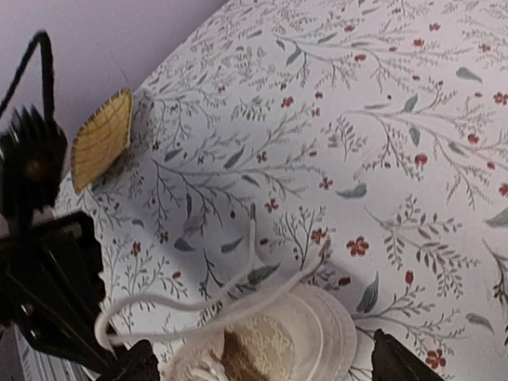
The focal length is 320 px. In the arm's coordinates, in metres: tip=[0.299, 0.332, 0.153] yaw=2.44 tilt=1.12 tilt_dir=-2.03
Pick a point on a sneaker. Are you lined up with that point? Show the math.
Sneaker: at (276, 363)
Going straight down, the gripper lands at: (344, 368)
Error right in the image ≈ -0.039 m
Error up in the image ≈ 0.005 m
Image right, in the arm's axes = (cos(yaw), sin(yaw)) = (cos(2.44), sin(2.44)) = (-0.764, 0.645)
Image up, in the arm's axes = (-sin(yaw), cos(yaw)) = (-0.645, -0.764)
Move = error right * image right + error up * image up = -0.039 * (-0.764, 0.645) + 0.005 * (-0.645, -0.764) = (0.027, -0.029) m
Target = tip + move = (0.299, 0.332) + (0.027, -0.029) = (0.326, 0.303) m
Distance to move = sqrt(0.027^2 + (-0.029)^2) = 0.040 m
Lined up (within 0.02 m)? 0.040 >= 0.02, so no
